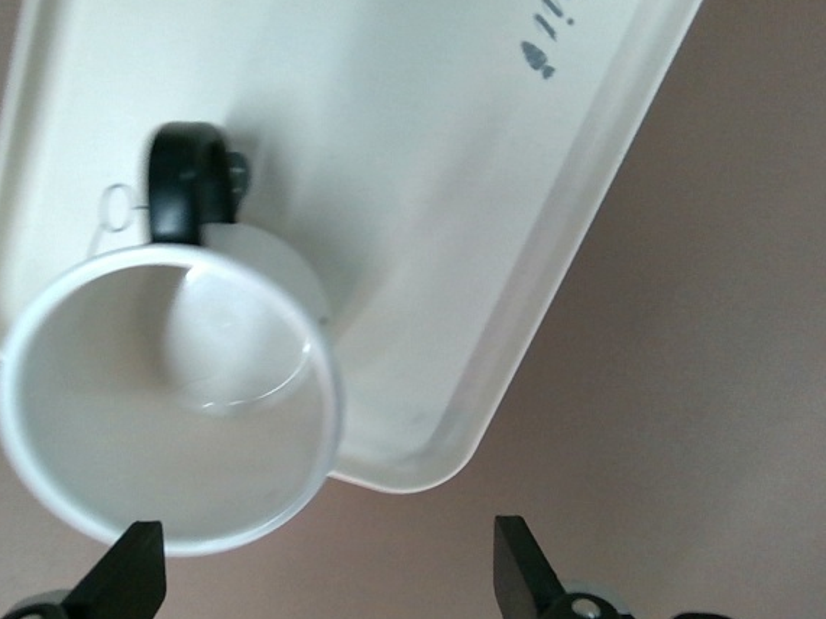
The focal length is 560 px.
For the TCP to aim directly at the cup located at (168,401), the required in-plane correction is 6.6 centimetres left and 2.7 centimetres up.
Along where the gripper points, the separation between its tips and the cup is 5.1 centimetres.
